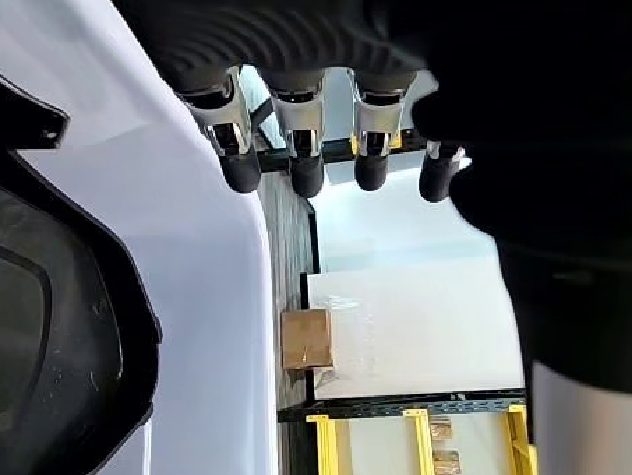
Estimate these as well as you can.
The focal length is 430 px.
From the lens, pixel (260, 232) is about 32 cm away.
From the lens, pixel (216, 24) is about 9 cm away.
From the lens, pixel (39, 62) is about 22 cm away.
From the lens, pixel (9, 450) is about 18 cm away.
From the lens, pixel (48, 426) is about 20 cm away.
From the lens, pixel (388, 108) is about 16 cm away.
